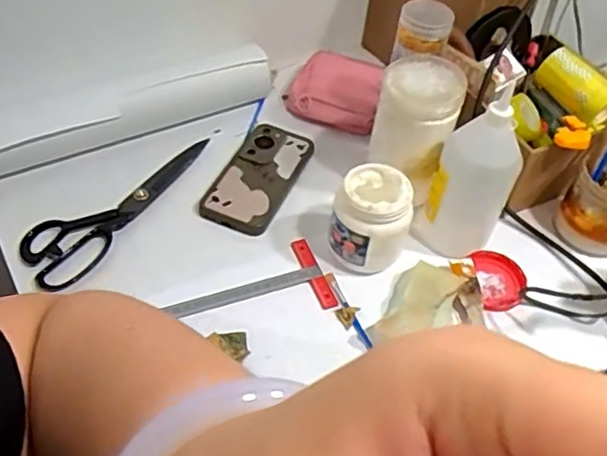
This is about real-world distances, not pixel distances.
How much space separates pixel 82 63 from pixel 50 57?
0.034 m

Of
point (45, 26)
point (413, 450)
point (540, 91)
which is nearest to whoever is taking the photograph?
point (413, 450)

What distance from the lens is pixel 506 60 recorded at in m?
0.736

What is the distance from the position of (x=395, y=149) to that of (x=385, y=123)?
0.030 meters

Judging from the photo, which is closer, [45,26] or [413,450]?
[413,450]

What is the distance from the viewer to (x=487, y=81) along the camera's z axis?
0.719 m

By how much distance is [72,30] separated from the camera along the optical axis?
0.622 metres

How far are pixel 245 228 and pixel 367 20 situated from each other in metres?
0.421

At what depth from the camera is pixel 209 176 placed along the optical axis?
72.6cm

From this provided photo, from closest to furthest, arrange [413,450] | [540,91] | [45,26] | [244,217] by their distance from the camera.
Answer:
1. [413,450]
2. [45,26]
3. [244,217]
4. [540,91]

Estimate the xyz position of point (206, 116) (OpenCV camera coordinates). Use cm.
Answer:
(-12.3, -14.1, 80.4)

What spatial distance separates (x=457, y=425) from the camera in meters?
0.105

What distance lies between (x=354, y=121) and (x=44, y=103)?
367mm

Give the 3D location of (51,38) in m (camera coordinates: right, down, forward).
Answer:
(-0.248, -0.187, 0.624)

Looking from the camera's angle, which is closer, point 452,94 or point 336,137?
point 452,94

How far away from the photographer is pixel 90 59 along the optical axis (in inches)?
26.60

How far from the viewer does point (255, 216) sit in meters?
0.683

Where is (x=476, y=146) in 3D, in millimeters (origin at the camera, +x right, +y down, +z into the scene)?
(167, -78, 611)

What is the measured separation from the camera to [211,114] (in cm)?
80.7

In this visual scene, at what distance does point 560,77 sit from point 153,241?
1.642ft

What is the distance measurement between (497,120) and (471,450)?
0.518 meters

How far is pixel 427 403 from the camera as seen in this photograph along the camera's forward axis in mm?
109

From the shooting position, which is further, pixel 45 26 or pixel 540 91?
pixel 540 91
